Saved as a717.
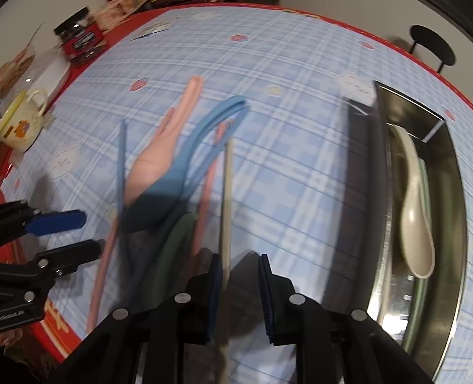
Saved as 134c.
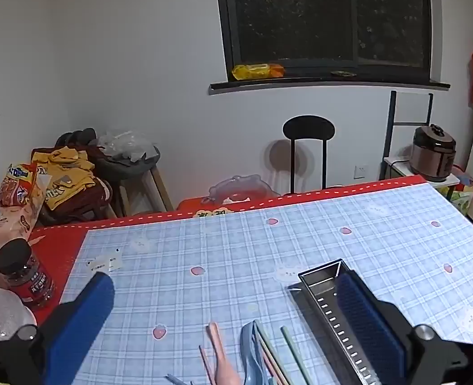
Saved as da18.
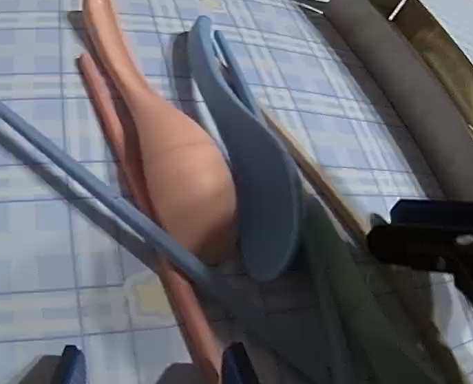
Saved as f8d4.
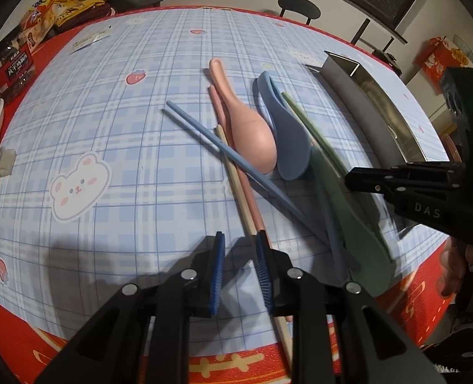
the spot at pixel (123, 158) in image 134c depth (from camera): 112.4 cm.
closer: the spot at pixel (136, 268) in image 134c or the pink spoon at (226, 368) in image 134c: The pink spoon at (226, 368) in image 134c.
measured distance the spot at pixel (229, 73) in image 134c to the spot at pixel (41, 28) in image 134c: 99.2 cm.
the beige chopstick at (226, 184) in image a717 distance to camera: 15.5 cm.
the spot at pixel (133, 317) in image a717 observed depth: 6.4 cm.
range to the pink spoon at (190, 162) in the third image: 15.2 cm.
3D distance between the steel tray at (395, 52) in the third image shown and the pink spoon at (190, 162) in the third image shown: 17.9 cm.
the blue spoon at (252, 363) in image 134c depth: 37.4 cm.
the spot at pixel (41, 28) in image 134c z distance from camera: 90.6 cm.
